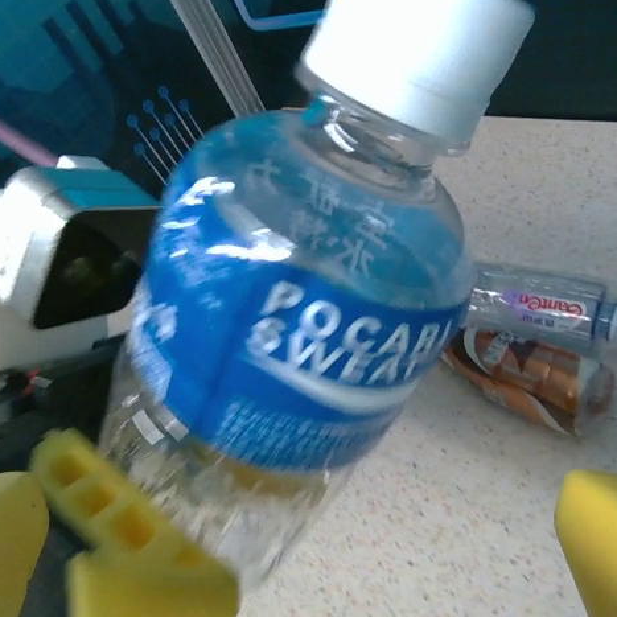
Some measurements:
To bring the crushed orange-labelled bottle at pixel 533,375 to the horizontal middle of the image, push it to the left.
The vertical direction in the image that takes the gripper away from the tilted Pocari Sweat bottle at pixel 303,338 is down.
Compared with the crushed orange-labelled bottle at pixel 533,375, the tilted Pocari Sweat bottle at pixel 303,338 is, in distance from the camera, closer.
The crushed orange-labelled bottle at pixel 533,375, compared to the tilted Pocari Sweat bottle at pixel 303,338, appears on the right side in the image.
